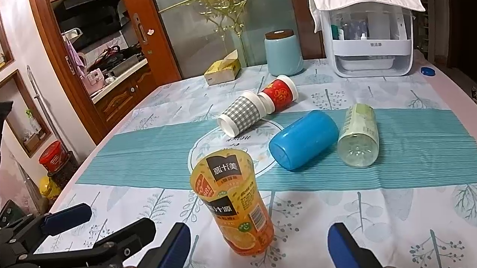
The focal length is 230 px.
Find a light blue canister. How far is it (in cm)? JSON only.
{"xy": [282, 47], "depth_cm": 61.1}
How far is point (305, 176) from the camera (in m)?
0.359
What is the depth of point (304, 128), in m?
0.357
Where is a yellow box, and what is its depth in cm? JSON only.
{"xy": [223, 71], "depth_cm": 72.3}
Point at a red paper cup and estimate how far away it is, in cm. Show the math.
Position in the image: (280, 93)
Edge pixels: (269, 83), (287, 106)
Size in pixels = sqrt((287 - 269)**2 + (106 - 83)**2) = 29 px
Real size ~ 6.5 cm
Distance from the camera = focal length * real size / size in pixels = 230 * 6.5 / 29 = 51.6 cm
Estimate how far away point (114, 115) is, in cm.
145.7
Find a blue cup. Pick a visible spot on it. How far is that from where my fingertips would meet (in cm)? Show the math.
Where the fingertips would meet: pixel (261, 228), depth ~ 12.9 cm
Blue cup: pixel (315, 132), depth ~ 35.5 cm
Forward = object depth - fingertip depth = 35.5 - 12.9 = 22.6 cm
Right of the fingertips ~ 8.8 cm
Down from the fingertips ~ -8.8 cm
Total distance = sqrt(forward**2 + right**2 + down**2) = sqrt(22.6**2 + 8.8**2 + (-8.8)**2) = 25.8 cm
